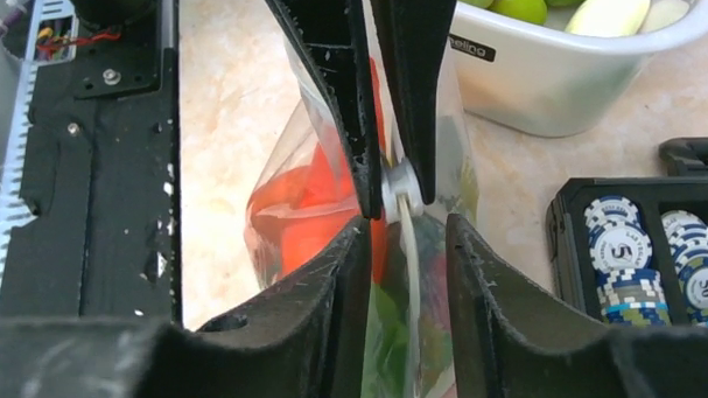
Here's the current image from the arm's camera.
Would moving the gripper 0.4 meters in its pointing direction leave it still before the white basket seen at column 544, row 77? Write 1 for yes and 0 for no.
0
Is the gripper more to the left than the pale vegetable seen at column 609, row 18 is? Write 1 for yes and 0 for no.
1
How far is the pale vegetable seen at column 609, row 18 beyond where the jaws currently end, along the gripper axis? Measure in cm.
About 27.7 centimeters.
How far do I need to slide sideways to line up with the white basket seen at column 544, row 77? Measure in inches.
3.4 inches right.
